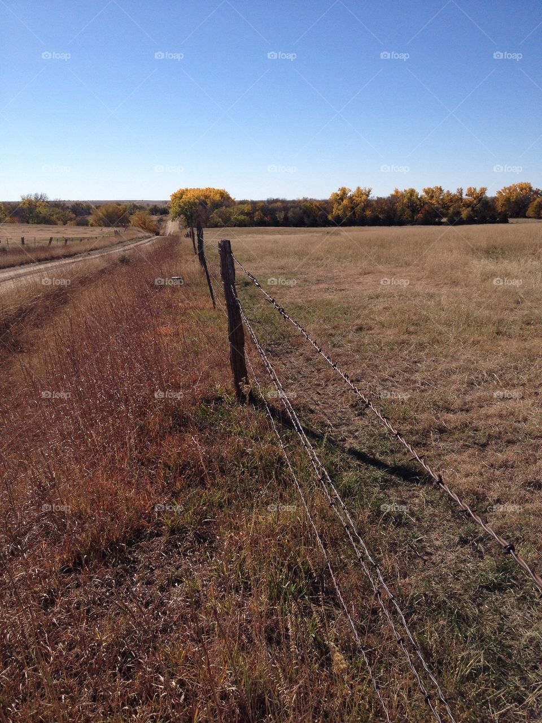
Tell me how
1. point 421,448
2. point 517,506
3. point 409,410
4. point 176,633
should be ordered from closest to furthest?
point 176,633
point 517,506
point 421,448
point 409,410

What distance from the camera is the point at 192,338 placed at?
6.55 meters

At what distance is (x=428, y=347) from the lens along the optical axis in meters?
6.82

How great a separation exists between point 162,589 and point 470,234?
21.8 m

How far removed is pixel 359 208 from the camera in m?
52.2

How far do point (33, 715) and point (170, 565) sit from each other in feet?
3.18

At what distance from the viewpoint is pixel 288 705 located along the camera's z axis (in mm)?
1726

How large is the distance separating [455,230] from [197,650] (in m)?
25.7

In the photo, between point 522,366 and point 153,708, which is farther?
point 522,366

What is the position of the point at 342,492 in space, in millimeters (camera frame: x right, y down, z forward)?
(545, 995, 3273)

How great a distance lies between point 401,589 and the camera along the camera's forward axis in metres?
2.42

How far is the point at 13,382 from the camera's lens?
6.03m

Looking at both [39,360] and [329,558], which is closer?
[329,558]

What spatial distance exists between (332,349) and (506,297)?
4.95m

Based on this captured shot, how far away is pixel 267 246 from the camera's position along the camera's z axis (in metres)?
25.5

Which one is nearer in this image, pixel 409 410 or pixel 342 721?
pixel 342 721

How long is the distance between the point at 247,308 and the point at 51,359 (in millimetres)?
5394

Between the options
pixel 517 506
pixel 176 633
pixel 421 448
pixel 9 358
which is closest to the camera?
pixel 176 633

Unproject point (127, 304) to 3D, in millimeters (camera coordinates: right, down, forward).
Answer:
(-2428, -954, 7254)

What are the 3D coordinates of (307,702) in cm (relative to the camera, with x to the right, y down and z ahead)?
(15, 140, 177)

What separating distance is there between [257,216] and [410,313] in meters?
59.1

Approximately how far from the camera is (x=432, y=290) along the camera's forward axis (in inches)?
438

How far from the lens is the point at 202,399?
4.62 meters
